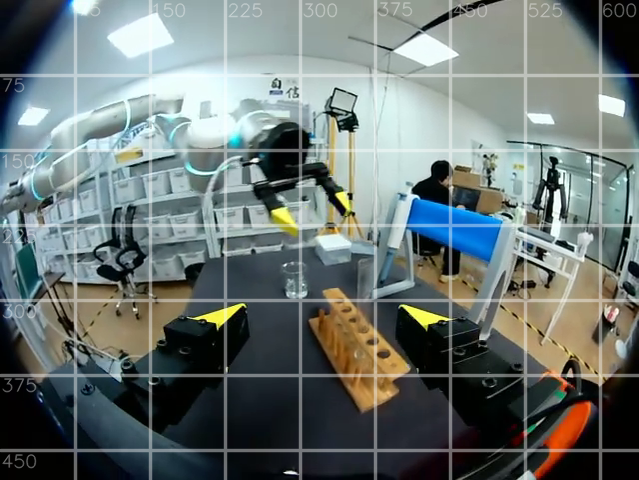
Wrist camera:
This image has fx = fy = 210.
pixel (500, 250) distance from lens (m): 0.22
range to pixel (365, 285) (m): 0.27
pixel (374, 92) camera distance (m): 2.39
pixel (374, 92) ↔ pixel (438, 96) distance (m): 1.39
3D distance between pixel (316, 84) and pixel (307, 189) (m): 1.37
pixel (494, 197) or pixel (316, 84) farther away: pixel (494, 197)
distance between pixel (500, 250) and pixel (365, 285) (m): 0.21
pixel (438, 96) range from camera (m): 2.70
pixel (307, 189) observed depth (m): 2.38
